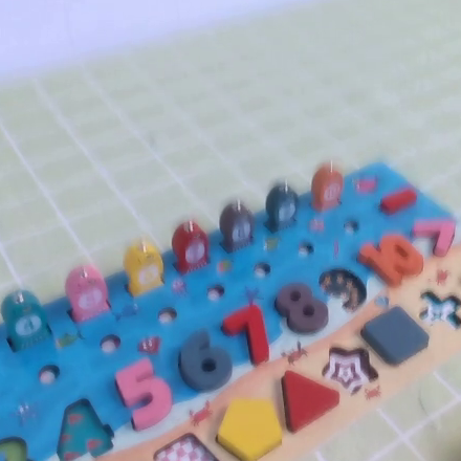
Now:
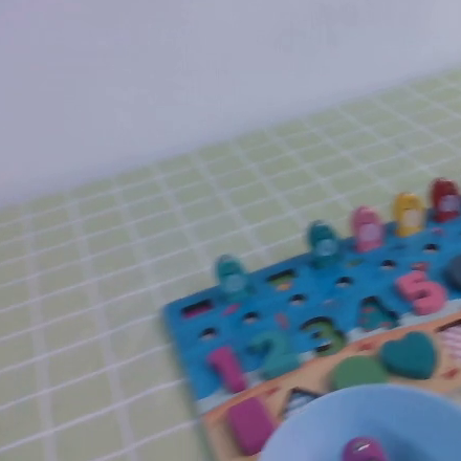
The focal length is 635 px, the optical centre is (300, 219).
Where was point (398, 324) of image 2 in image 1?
[110, 444]
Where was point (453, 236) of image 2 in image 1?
[195, 294]
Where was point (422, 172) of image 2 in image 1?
[175, 187]
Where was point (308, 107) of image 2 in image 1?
[43, 68]
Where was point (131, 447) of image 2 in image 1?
out of view
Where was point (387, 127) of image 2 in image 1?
[140, 109]
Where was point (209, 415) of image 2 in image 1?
out of view
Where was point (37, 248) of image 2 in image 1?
out of view
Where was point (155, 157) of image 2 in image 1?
out of view
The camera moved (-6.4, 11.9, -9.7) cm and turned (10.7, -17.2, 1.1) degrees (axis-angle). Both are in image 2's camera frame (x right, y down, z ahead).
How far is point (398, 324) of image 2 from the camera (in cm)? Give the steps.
Same point in image 1: (110, 444)
Lens distortion: small
With the camera's turn undone = (110, 444) rotated by (-10.7, 17.2, -1.1) degrees = (304, 578)
Shift in y = 578 - 324 = 254 px
Pixels from centre = 578 - 219 = 359 px
Depth = (focal length · move down - pixels from centre · move ahead) / shift = (635 · 11.9 - 359 · (-9.7)) / 254 = (7556.5 - (-3482.3)) / 254 = 11038.8 / 254 = 43.5 cm
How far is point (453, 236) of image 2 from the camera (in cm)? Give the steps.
Same point in image 1: (195, 294)
Lens distortion: small
With the camera's turn undone = (195, 294) rotated by (-10.7, 17.2, -1.1) degrees = (390, 419)
Shift in y = 419 - 236 = 183 px
Pixels from centre = 419 - 219 = 200 px
Depth = (focal length · move down - pixels from centre · move ahead) / shift = (635 · 11.9 - 200 · (-9.7)) / 183 = (7556.5 - (-1940)) / 183 = 9496.5 / 183 = 51.9 cm
